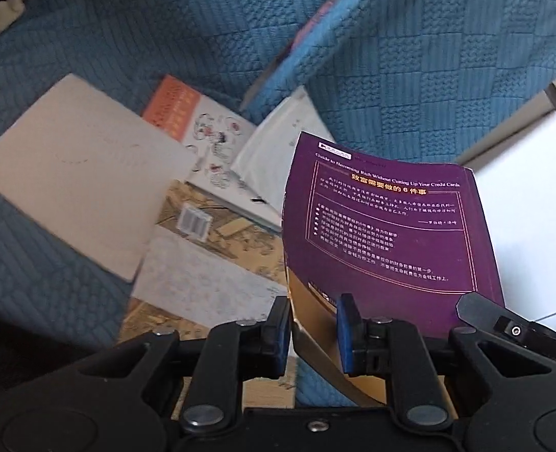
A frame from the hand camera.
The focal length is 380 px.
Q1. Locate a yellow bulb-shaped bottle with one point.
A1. No yellow bulb-shaped bottle in view, so I can't say.

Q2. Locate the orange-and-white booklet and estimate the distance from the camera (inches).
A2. x=197, y=120, 19 inches

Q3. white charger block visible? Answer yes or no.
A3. No

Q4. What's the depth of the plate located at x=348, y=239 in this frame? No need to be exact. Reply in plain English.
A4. There isn't a plate in this view.

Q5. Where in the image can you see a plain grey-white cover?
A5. x=80, y=176

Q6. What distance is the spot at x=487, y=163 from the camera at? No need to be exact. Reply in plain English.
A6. Close to 27 inches.

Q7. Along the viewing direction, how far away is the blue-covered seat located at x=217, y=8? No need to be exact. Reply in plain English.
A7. It's roughly 17 inches from the lens.

